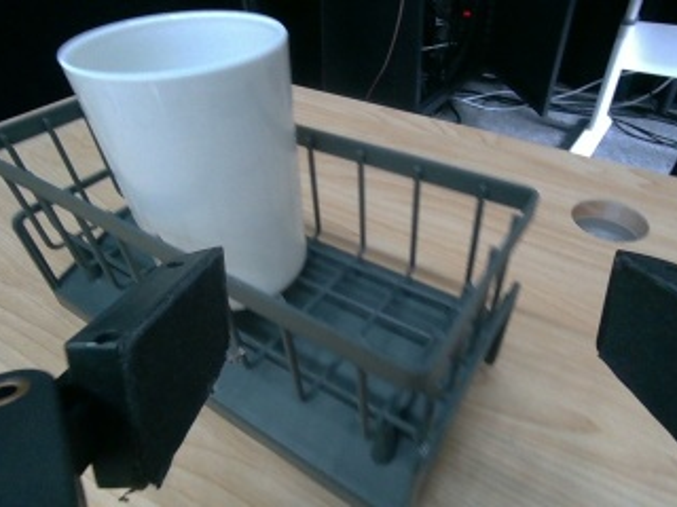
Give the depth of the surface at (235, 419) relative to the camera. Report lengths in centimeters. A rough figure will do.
20
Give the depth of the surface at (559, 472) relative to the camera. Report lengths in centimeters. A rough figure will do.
18
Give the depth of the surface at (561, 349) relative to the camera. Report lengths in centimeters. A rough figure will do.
23
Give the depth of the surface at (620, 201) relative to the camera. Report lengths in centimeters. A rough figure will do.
32
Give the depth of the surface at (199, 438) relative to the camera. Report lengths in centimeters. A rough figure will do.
21
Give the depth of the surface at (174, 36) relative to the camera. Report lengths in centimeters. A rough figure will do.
18
